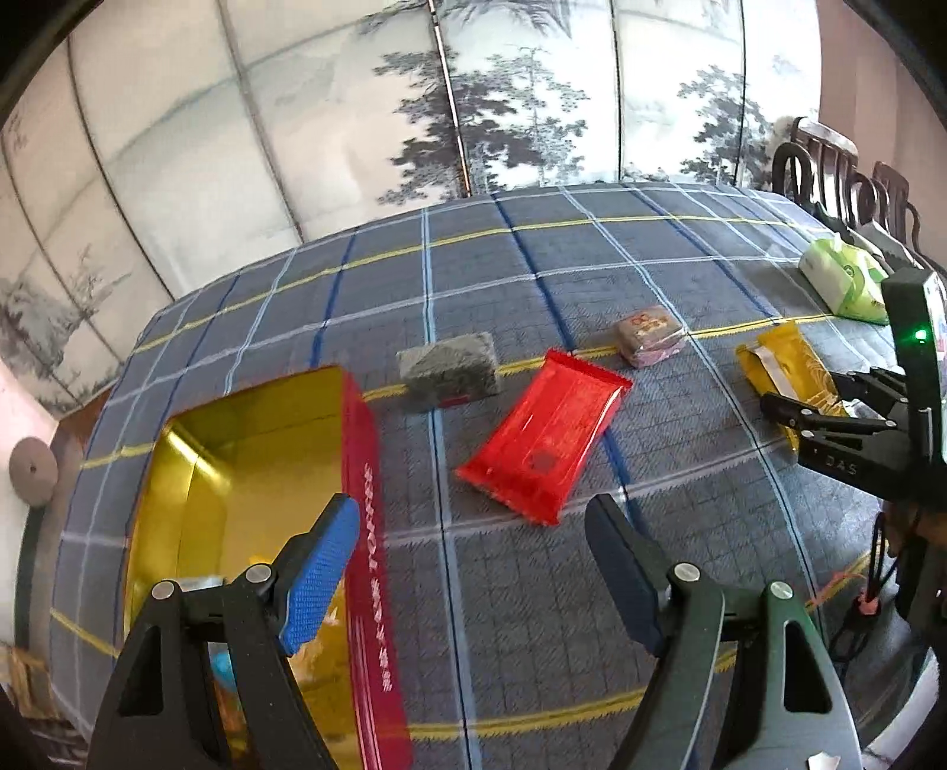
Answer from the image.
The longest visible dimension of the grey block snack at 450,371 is 6.0 centimetres.
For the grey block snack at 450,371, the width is 4.2 centimetres.
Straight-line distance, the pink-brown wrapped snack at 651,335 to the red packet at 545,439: 10.9 centimetres.
